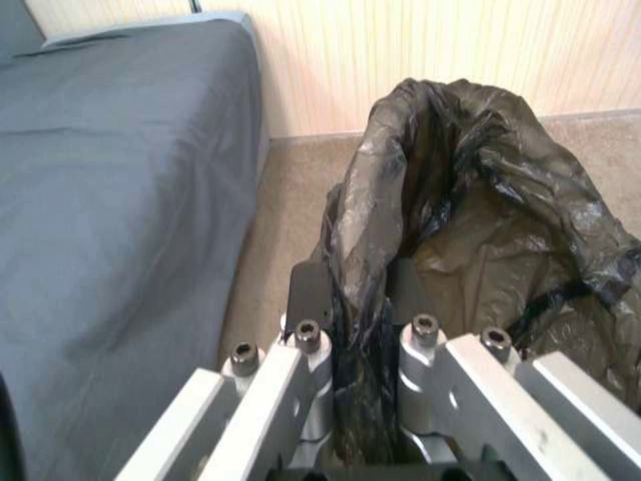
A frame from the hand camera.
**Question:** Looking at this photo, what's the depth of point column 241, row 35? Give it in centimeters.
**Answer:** Roughly 67.2 centimeters from the viewpoint.

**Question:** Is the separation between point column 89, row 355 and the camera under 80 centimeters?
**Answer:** Yes.

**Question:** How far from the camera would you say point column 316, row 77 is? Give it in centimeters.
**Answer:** I'd estimate 81.4 centimeters.

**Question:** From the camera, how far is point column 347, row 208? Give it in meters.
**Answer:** Looks like 0.122 meters.

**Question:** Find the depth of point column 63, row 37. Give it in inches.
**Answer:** Roughly 31.7 inches.

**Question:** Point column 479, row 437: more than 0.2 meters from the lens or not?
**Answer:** No.

